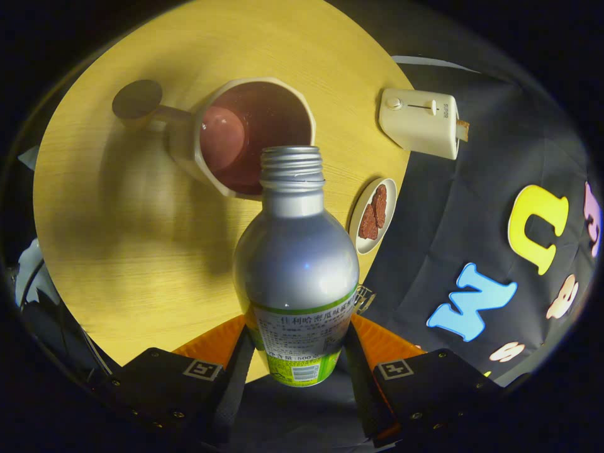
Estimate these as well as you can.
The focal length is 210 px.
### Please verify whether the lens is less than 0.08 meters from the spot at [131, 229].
Nope.

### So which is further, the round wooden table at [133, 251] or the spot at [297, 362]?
The round wooden table at [133, 251], I'd say.

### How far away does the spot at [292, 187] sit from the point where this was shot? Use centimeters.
It's roughly 8.0 centimeters from the lens.

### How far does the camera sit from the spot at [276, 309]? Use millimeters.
It's 79 millimeters away.

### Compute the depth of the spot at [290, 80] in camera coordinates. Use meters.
About 0.221 meters from the camera.

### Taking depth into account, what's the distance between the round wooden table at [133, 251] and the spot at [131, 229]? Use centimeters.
Estimated: 3.2 centimeters.

